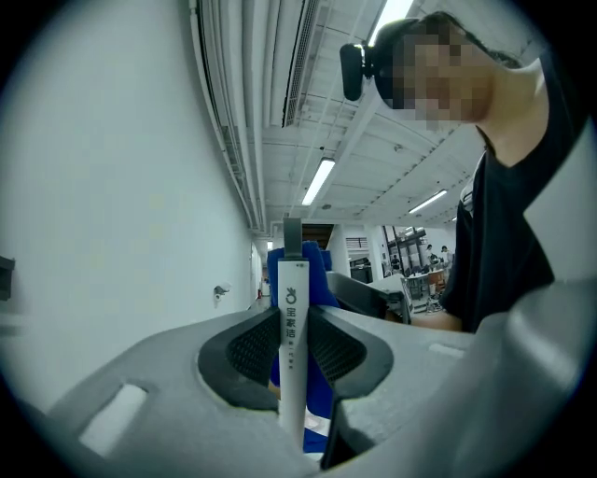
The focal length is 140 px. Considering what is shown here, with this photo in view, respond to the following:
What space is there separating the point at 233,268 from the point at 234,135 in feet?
6.510

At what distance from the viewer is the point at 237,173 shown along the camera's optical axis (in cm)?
192.4

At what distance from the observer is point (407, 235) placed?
173.46 inches

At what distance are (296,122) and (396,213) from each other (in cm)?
426.0

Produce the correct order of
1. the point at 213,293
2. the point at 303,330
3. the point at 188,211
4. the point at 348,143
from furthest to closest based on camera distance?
the point at 348,143
the point at 213,293
the point at 188,211
the point at 303,330

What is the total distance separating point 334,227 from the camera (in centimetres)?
427.4

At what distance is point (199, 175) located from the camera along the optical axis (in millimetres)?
1098

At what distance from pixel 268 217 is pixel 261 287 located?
9.197 feet

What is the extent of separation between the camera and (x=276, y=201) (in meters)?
3.217

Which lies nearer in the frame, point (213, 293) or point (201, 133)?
point (201, 133)

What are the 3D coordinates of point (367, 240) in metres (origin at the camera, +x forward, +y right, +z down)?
(3.930, 2.224, 0.112)

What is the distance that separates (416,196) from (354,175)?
7.265 ft

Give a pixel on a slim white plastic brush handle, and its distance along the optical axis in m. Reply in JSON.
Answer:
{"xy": [291, 313], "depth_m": 0.100}

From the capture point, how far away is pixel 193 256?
1046mm

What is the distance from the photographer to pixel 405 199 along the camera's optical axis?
3193 mm

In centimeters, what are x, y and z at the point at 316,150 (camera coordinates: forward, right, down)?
(191.3, 34.8, -128.9)

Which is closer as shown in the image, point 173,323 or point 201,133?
point 173,323

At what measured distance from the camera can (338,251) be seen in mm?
4019
